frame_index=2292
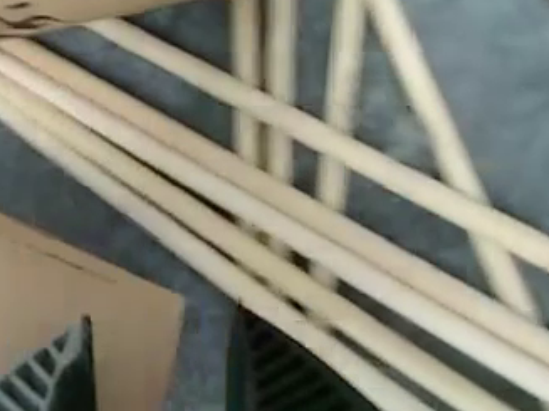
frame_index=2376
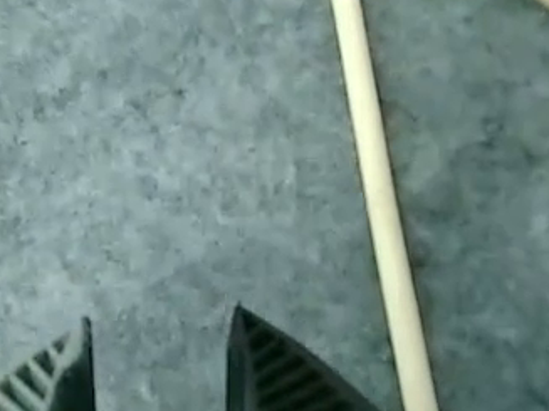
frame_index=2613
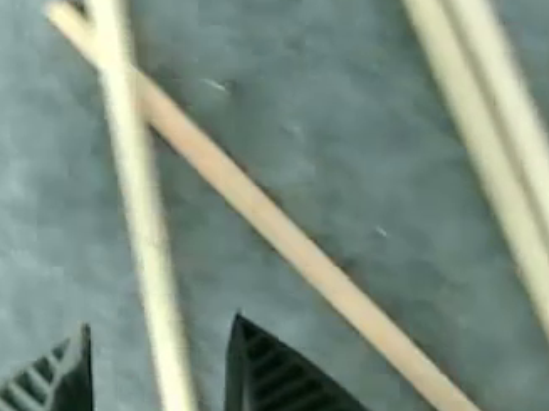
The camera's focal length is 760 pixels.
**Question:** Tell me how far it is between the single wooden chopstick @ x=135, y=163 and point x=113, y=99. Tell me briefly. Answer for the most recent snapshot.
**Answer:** About 0.012 meters.

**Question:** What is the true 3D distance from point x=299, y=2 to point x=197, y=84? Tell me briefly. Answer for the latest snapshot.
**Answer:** About 0.023 meters.

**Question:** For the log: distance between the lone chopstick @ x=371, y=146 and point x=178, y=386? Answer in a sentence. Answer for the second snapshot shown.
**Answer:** My estimate is 0.059 meters.

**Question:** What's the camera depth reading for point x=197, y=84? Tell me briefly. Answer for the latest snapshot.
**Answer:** Looks like 0.136 meters.

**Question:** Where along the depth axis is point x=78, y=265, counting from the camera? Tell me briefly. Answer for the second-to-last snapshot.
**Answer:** Roughly 0.149 meters.

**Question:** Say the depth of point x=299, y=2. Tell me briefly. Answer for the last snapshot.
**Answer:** Around 0.137 meters.

